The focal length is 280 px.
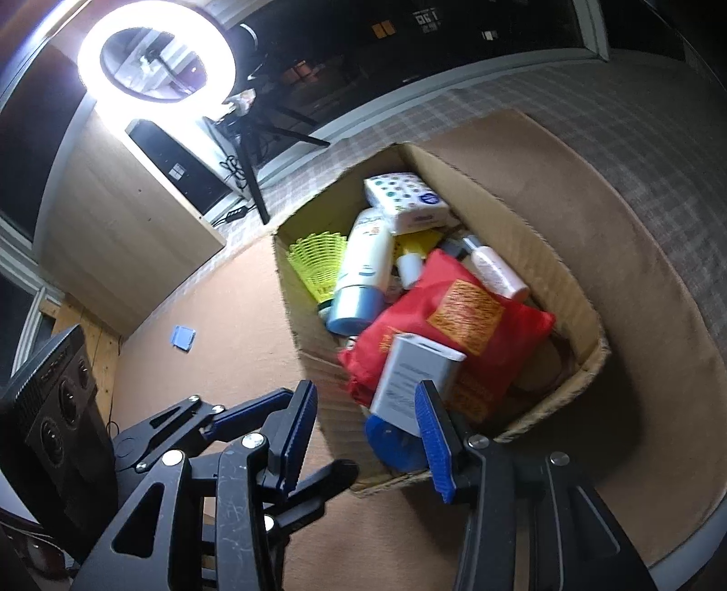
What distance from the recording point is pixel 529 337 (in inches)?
5.85

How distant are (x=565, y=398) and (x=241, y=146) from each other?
19.21 inches

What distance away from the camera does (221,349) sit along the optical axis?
0.348 m

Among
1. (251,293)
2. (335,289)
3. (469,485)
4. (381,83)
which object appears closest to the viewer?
(469,485)

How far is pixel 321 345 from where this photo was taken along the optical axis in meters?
0.222

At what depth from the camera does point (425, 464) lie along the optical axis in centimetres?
15.4

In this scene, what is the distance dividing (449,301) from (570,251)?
0.130 metres

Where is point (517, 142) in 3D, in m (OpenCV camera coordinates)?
(0.182, -0.206, 0.252)

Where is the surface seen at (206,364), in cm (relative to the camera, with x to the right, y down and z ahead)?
(-23.0, 7.1, 35.4)

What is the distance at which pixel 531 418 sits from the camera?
0.113 meters

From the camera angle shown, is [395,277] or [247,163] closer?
[395,277]

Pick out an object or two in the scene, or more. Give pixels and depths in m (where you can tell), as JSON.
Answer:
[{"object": "small white box", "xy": [418, 373]}, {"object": "dotted tissue pack", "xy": [405, 196], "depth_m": 0.230}, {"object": "ring light", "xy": [155, 59]}, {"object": "red bag", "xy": [500, 346], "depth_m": 0.145}, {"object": "white-and-blue tube", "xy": [364, 273], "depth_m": 0.221}, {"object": "open cardboard box", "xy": [545, 255], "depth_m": 0.142}]

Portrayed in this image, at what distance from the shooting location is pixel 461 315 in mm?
155

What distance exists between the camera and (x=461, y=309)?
15.6 centimetres

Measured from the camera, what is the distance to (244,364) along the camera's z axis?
31.1cm

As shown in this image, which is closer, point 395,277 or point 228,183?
point 395,277

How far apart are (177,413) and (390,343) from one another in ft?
0.479

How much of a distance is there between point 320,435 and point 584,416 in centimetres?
21.2
